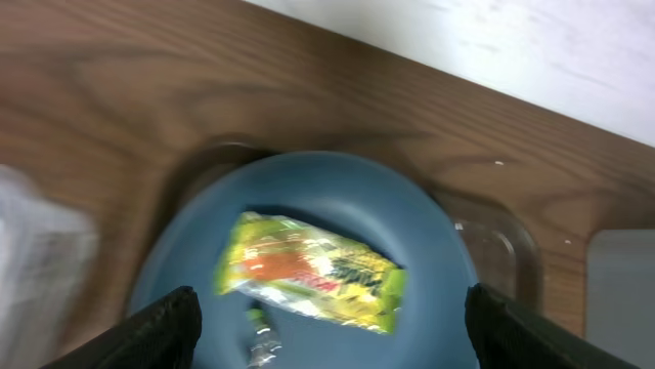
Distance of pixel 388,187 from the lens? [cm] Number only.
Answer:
22.0
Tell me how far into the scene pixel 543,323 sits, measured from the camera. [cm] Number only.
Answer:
6.6
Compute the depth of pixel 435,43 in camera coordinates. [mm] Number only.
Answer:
277
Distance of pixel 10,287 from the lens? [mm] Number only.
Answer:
152
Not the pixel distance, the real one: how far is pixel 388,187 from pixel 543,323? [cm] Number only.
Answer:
15.6
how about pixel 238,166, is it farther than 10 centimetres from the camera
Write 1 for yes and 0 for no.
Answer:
1
